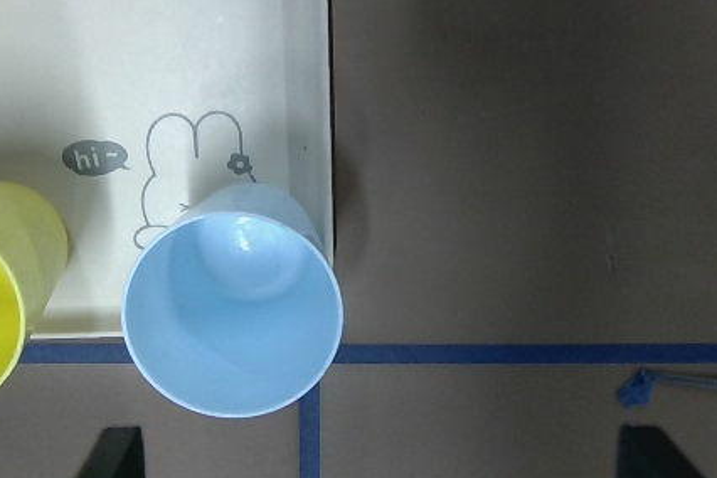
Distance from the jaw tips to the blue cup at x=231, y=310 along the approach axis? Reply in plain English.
In the pointing direction, the distance still to close between the jaws and the blue cup at x=231, y=310 is 16.2 cm.
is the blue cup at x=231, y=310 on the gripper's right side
nope
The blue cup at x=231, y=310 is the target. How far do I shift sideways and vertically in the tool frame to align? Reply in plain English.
To center the blue cup at x=231, y=310 on the tool axis, the gripper moves 5.2 cm left and 2.1 cm down.
